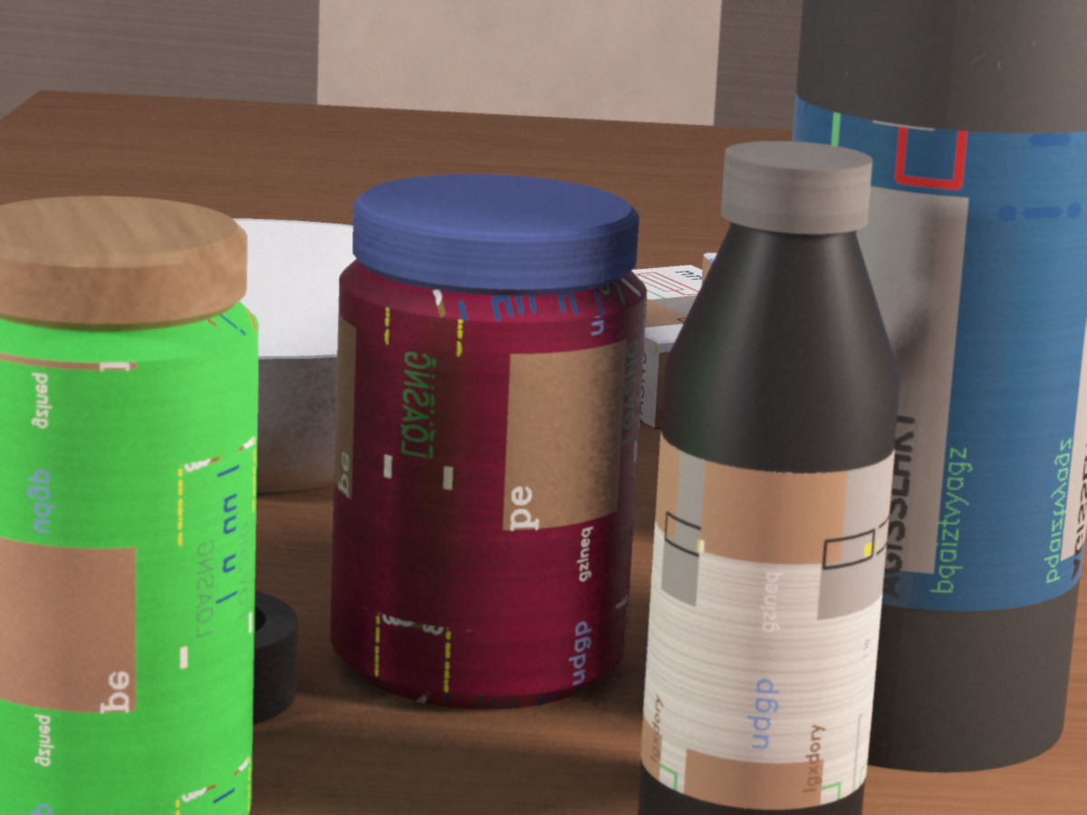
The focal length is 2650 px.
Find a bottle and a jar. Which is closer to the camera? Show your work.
Bottle: at (772, 503), depth ≈ 53.6 cm
Jar: at (486, 438), depth ≈ 61.2 cm
Depths: 53.6 < 61.2
Closer to the camera: bottle
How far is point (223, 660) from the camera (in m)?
0.54
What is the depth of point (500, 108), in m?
2.19
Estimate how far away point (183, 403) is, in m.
0.51
